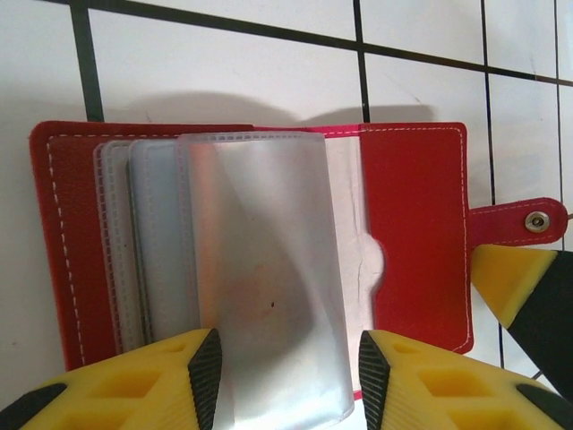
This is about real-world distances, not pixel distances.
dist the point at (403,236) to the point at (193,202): 86 mm
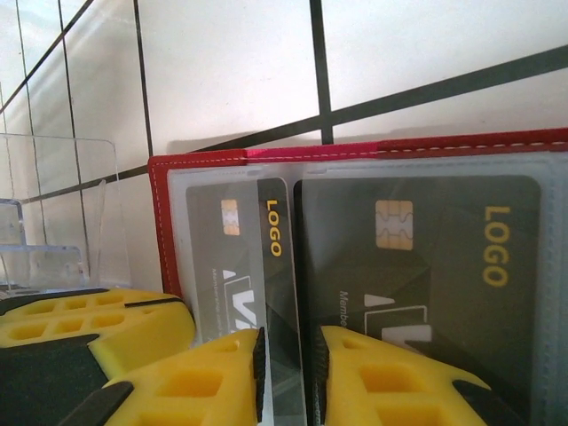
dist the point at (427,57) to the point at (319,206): 42 mm
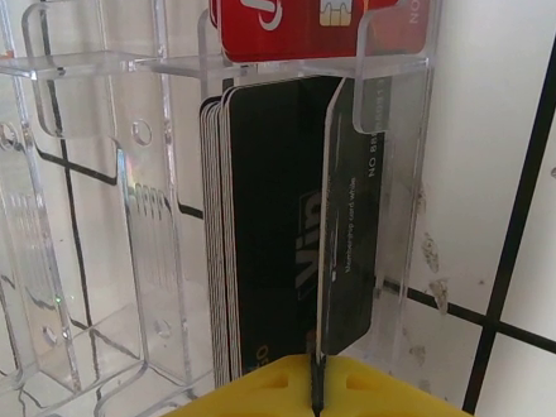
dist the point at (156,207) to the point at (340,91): 128 mm
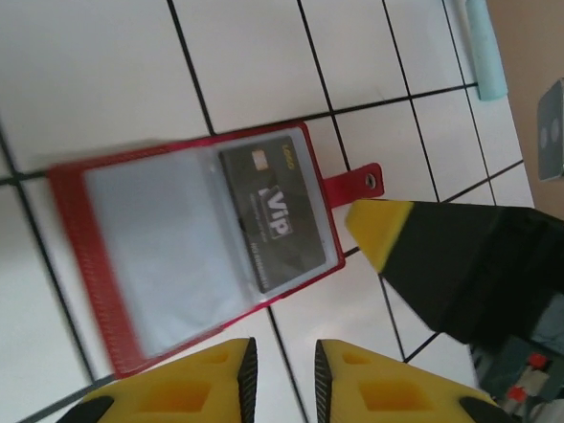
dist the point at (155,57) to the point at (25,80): 64 mm
